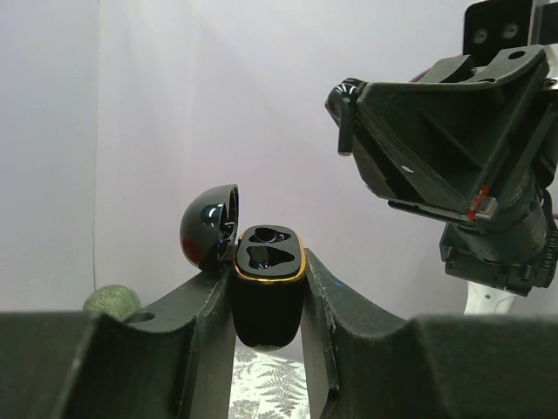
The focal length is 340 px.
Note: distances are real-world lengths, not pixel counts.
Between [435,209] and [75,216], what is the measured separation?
83.1cm

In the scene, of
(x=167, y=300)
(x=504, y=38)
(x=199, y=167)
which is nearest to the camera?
(x=167, y=300)

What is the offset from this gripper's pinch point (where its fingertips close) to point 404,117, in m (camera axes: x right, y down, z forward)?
(0.061, -0.061, 0.003)

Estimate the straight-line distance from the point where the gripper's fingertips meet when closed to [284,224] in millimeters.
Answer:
590

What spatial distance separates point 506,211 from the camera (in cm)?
21.2

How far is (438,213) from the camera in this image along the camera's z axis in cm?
18.5

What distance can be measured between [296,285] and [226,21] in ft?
2.380

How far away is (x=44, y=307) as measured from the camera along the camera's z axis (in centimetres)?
75.2

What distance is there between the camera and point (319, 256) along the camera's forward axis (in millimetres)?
731

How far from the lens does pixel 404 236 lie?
2.236 ft

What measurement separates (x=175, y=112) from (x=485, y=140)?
69.1cm

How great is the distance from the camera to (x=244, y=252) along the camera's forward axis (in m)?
0.120

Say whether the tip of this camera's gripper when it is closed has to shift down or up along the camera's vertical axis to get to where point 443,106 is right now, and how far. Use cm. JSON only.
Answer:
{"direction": "up", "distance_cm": 7.0}

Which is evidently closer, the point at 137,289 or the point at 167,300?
the point at 167,300

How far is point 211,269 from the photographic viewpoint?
0.351 ft

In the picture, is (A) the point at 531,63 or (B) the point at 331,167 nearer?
(A) the point at 531,63

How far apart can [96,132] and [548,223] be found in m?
0.876

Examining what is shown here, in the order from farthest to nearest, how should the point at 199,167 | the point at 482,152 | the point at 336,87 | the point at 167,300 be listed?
1. the point at 199,167
2. the point at 482,152
3. the point at 336,87
4. the point at 167,300

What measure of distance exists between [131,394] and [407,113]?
15.4cm

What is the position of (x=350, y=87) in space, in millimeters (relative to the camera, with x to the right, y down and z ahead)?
(33, -53, 145)

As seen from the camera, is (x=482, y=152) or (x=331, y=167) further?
(x=331, y=167)

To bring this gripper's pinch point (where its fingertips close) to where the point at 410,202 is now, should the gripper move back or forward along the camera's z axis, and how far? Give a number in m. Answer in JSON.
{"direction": "forward", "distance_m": 0.042}

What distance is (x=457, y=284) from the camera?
66.9 cm

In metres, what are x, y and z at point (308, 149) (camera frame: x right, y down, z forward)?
(0.074, -0.129, 0.701)

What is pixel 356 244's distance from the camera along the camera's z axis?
2.323ft

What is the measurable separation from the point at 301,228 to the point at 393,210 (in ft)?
0.625

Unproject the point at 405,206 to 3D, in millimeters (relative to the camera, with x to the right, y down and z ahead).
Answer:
(79, -4, 202)
